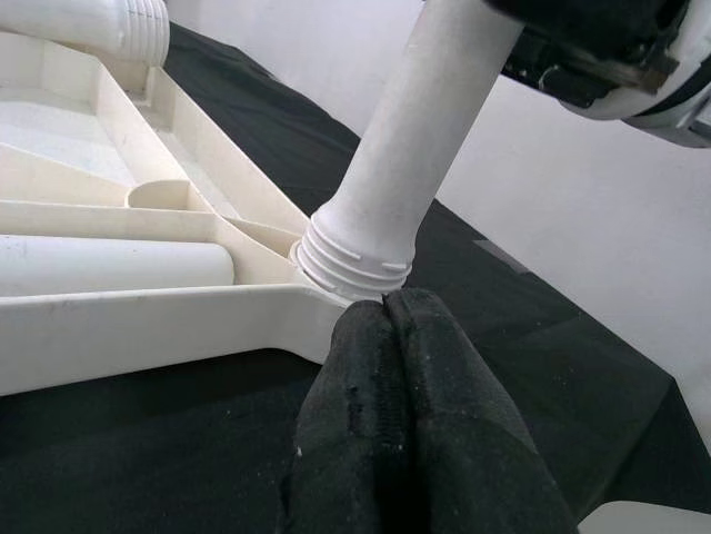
Behind pixel (307, 306), at a greater camera distance, sits pixel (239, 127), by 29.9 centimeters.
Depth comparison of pixel (108, 234) and pixel (23, 404): the farther is pixel (108, 234).
